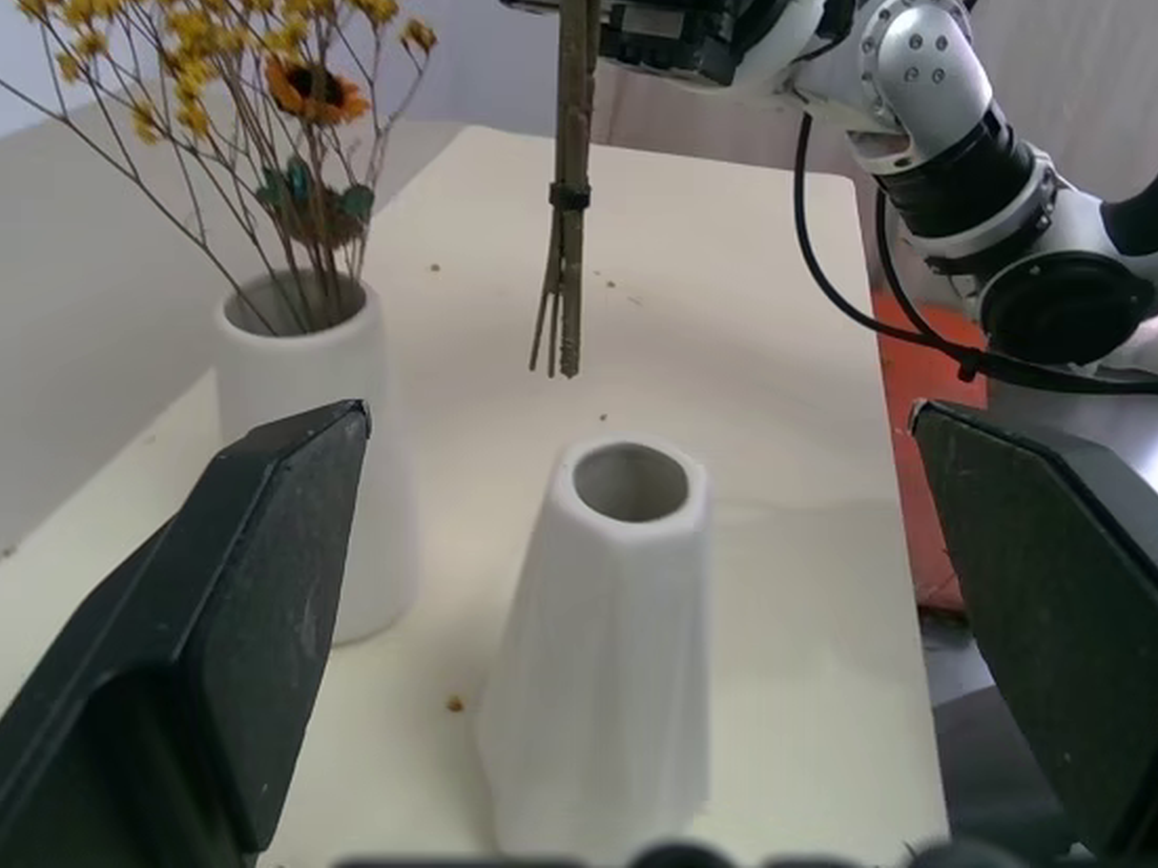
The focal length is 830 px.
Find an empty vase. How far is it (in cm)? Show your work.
Position in the image: (604, 648)
Endpoints: (501, 649), (709, 649)
Span in pixels = 709 - 501 = 208 px
Actual span ≈ 5.8 cm
Distance from the camera = focal length * actual span / span in pixels = 830 * 5.8 / 208 = 23.1 cm
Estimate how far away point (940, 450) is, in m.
0.099
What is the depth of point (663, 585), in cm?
20.8
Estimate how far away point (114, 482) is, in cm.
40.2
